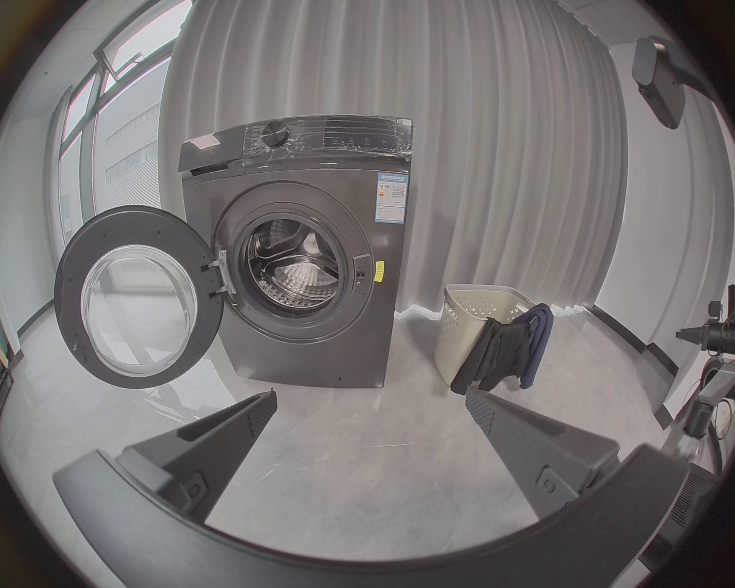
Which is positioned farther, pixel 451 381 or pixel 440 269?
pixel 440 269

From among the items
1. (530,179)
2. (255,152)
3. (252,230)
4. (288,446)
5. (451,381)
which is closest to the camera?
(255,152)

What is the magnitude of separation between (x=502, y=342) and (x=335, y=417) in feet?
2.04

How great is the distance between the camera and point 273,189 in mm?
408

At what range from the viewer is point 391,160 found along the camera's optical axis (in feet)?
1.27

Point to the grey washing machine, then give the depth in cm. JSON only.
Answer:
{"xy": [306, 252], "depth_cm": 77.8}

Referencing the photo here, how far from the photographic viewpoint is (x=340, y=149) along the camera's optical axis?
14.34 inches

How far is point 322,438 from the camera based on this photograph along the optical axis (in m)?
0.55

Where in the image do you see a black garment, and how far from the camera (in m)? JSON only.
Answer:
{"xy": [495, 353], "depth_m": 0.571}

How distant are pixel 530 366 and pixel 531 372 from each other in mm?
28

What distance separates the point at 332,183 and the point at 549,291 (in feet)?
5.74

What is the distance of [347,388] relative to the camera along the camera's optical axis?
28.86 inches

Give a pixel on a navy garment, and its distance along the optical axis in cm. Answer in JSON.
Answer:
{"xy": [539, 338], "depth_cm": 59.0}

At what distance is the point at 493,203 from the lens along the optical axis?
36.32 inches

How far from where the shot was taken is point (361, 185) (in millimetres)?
410

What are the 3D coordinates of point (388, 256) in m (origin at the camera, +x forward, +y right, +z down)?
(0.490, 0.053, -0.091)

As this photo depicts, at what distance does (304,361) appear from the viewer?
0.65m

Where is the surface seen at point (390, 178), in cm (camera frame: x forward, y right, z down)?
(40.5, 5.2, -25.5)

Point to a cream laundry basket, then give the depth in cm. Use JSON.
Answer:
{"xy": [473, 318], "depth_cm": 58.5}

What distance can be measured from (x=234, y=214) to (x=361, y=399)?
727 mm

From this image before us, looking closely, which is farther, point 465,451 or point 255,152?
point 465,451
